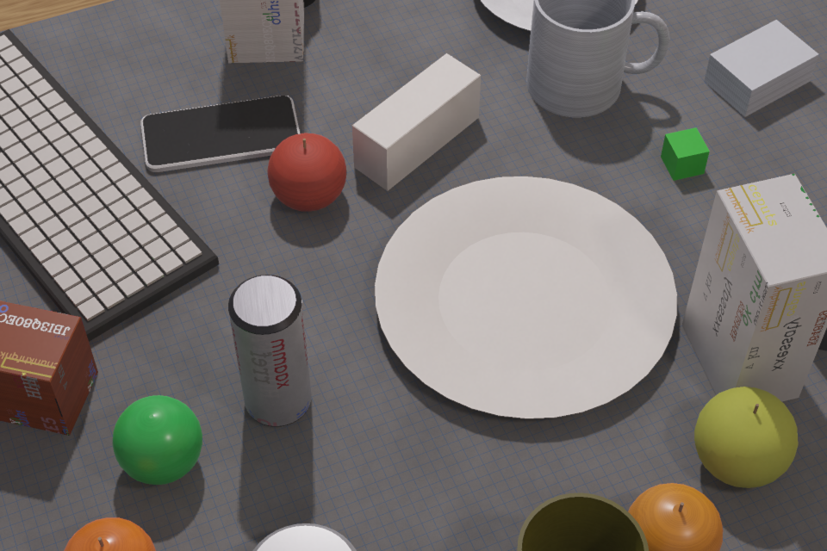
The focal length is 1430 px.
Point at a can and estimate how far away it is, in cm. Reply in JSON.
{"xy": [270, 349], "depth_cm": 103.1}
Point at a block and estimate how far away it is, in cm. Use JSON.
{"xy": [761, 67], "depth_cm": 131.3}
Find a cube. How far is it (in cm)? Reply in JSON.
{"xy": [685, 153], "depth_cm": 125.5}
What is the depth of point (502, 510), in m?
1.076
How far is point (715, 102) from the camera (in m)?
1.334
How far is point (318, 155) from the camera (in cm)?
121.1
